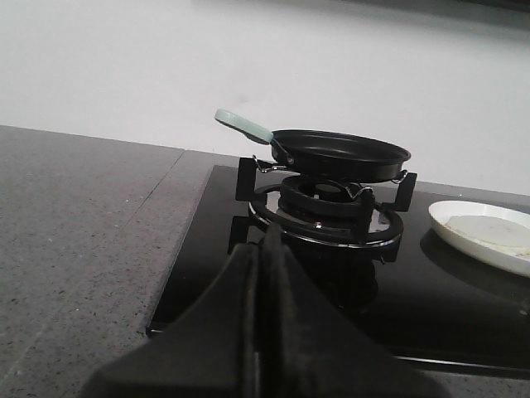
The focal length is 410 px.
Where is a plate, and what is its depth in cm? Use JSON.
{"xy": [490, 253], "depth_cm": 38.6}
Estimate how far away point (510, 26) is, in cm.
68.4
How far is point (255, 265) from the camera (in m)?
0.109
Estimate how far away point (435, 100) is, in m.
0.718
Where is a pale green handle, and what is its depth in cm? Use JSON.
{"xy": [257, 133], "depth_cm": 37.7}
